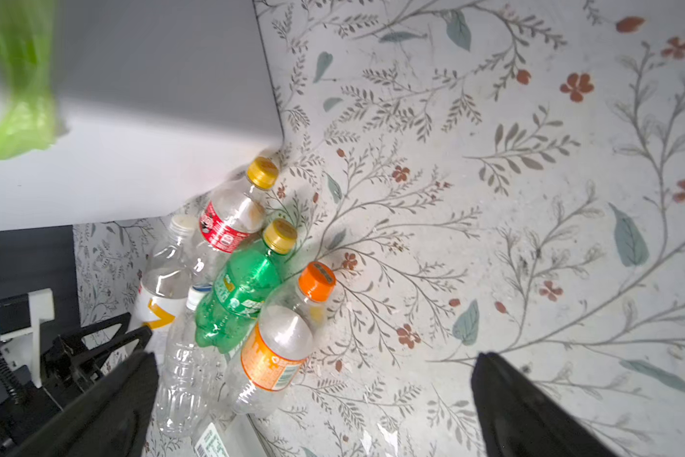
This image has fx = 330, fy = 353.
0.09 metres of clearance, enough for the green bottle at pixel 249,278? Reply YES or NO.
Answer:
YES
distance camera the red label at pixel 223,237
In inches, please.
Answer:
13.3 inches
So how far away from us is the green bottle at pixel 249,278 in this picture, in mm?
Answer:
311 millimetres
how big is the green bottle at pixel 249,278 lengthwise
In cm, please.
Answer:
15.3 centimetres
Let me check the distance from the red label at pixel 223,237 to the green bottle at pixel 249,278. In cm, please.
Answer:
5.2 centimetres
